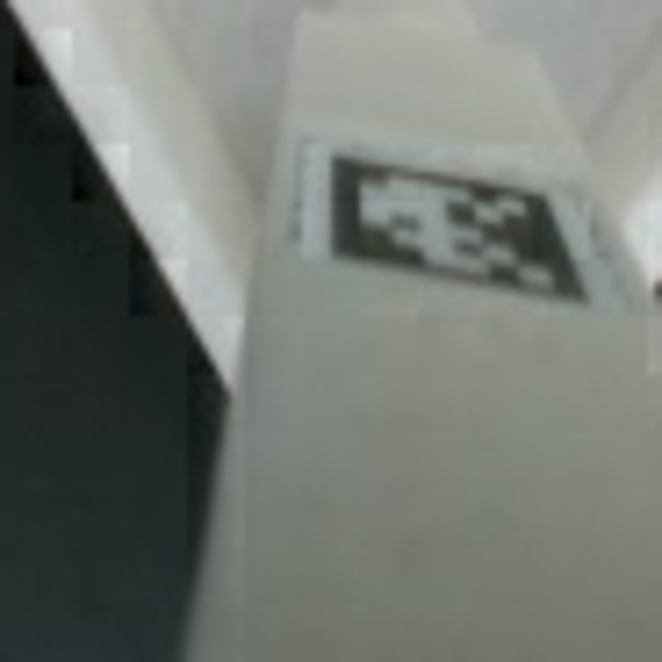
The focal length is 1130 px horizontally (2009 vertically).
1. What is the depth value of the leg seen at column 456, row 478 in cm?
6.5
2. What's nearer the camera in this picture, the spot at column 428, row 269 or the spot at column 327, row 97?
spot at column 428, row 269
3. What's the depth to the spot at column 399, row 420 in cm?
6.9
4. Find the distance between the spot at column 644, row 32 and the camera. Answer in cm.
17.0
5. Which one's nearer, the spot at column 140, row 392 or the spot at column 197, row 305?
spot at column 197, row 305
